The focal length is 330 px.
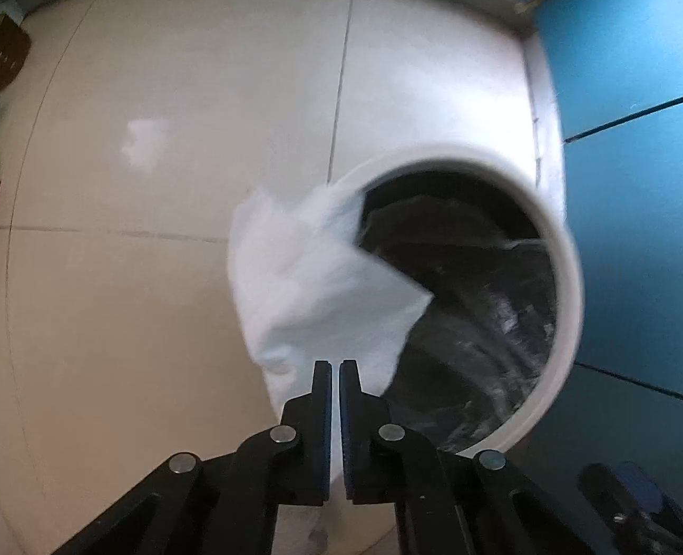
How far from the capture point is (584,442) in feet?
0.97

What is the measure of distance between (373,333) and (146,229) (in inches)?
14.97

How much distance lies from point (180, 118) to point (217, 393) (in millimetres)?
422

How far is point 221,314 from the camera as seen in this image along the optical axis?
1.394 feet

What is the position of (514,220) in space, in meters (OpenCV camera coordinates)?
(0.141, -0.047, 0.233)

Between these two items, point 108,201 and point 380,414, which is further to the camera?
point 108,201

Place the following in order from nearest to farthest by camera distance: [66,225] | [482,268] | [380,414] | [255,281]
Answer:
[380,414]
[255,281]
[482,268]
[66,225]

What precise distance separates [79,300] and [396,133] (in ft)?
1.87

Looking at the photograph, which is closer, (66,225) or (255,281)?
(255,281)

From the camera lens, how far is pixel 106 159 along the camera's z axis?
1.252 ft

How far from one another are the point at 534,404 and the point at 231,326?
38.2 cm

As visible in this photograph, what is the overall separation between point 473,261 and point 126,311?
1.533ft

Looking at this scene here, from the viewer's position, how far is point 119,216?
1.284 ft

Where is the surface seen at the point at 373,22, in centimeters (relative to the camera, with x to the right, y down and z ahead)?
(6.3, -46.6, 44.9)

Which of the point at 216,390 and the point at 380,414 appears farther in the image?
the point at 216,390

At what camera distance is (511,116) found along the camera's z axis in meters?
0.50

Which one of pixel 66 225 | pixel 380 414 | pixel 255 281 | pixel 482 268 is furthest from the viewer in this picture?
pixel 66 225

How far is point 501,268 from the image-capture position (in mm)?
276

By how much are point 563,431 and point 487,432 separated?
9.50 inches

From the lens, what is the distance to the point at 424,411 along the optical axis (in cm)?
29.3

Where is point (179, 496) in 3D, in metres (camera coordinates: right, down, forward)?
(-0.034, 0.047, 0.050)

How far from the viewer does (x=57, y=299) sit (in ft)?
1.22

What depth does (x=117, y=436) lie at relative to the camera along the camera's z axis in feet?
1.29
